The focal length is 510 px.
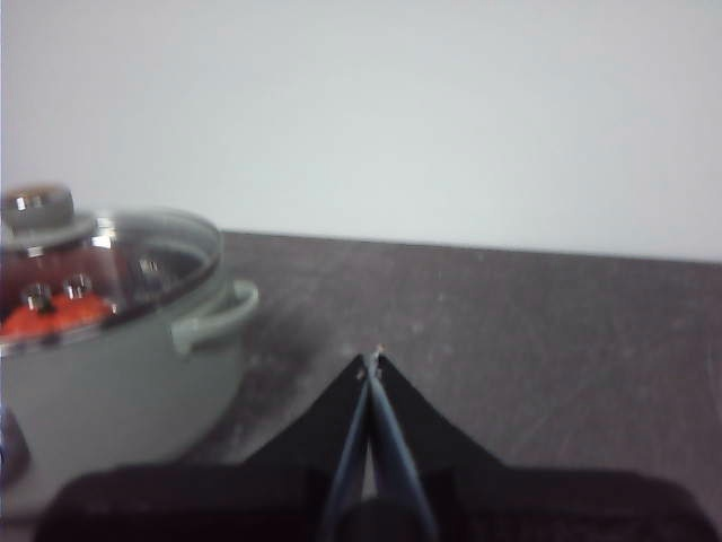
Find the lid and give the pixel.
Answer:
(124,259)

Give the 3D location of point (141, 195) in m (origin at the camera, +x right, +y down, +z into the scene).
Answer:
(-0.412, -0.132, 0.921)

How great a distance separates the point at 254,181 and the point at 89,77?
0.319m

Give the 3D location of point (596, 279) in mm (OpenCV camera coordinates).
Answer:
(296, 13, 669)

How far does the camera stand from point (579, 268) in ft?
2.308

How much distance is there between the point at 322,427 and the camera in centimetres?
9.1

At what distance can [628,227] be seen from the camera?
0.734 metres

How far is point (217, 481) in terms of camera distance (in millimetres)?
55

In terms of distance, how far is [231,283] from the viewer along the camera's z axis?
1.264 feet

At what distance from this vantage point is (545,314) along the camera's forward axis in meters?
0.582

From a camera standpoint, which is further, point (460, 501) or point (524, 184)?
point (524, 184)

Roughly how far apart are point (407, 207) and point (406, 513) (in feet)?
2.429

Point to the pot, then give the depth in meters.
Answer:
[112, 373], 0.302 meters

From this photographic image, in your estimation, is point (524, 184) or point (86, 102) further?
point (86, 102)

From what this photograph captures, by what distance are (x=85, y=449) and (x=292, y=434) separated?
0.279 m

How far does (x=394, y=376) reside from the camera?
0.118 meters

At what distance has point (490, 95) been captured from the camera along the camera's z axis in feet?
2.335

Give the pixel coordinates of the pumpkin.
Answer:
(51, 321)

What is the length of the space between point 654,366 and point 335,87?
55.8 centimetres
